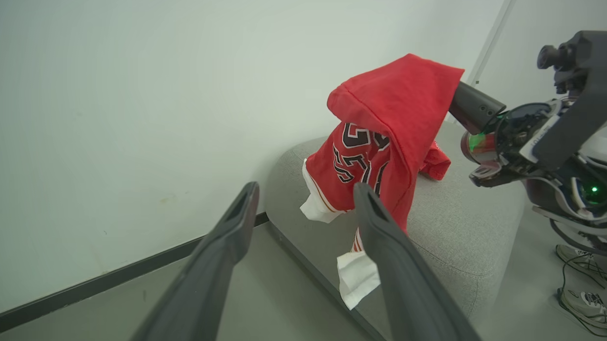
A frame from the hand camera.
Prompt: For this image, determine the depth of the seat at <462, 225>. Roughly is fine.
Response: 0.45 m.

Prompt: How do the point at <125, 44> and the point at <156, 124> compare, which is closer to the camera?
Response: The point at <125, 44>.

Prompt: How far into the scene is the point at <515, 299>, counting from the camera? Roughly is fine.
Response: 0.74 m.

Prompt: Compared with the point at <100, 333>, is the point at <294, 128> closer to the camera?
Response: No.

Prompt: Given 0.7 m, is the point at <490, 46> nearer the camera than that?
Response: No.

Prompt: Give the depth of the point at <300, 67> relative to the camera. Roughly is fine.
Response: 0.60 m.

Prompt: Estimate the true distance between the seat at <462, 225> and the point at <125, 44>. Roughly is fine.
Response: 0.67 m.

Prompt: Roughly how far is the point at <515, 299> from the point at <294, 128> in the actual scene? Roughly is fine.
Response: 0.95 m.

